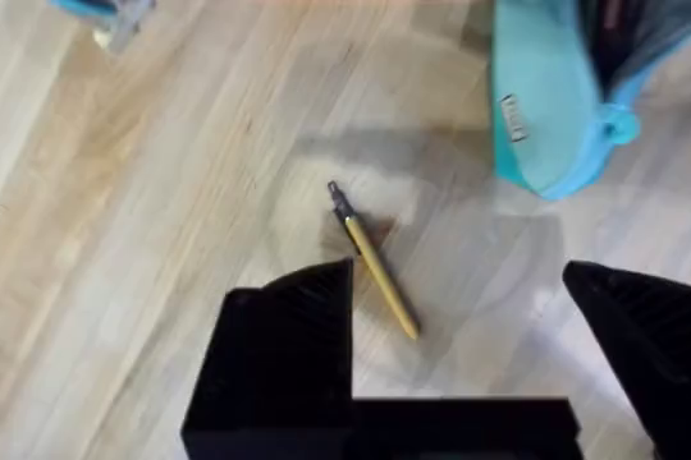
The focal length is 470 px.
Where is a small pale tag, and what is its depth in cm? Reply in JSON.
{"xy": [512, 119], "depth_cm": 33.2}
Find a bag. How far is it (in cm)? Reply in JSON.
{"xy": [550, 109], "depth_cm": 29.8}
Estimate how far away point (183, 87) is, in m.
0.397
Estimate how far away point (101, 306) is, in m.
0.418
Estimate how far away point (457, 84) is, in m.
0.372
